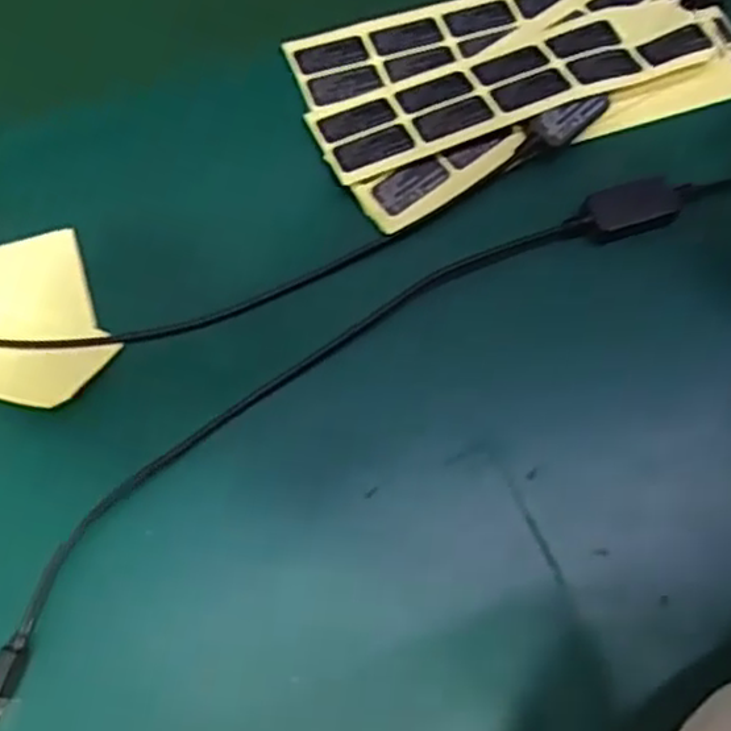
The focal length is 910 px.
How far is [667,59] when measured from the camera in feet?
1.47

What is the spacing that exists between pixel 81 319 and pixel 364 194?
0.14 m

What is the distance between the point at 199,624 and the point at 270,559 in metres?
0.04

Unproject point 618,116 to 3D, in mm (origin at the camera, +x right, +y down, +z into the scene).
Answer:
(125, -123, 451)

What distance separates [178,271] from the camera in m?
0.47

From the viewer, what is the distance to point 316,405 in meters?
0.38

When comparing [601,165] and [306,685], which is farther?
[601,165]

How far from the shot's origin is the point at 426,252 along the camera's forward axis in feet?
1.34

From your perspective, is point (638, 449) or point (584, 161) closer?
point (638, 449)

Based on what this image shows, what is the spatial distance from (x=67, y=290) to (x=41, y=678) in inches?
6.24

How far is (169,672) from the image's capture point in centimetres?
33.7

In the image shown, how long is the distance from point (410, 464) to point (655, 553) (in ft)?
0.34

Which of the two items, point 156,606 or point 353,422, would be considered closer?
point 156,606

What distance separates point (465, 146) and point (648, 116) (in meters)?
0.10

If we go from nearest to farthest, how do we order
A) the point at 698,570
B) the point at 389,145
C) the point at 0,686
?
the point at 0,686, the point at 698,570, the point at 389,145

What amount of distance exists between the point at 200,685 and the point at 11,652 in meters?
0.07

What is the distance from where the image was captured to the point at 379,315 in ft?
1.30

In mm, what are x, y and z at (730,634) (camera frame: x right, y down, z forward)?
(138, 102, 356)

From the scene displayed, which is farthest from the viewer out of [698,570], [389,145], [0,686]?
[389,145]

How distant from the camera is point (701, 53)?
452 millimetres

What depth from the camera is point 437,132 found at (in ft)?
1.41

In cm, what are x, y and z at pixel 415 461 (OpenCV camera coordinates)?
(2.0, 3.9, 37.7)

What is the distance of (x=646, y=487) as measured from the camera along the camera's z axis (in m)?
0.38
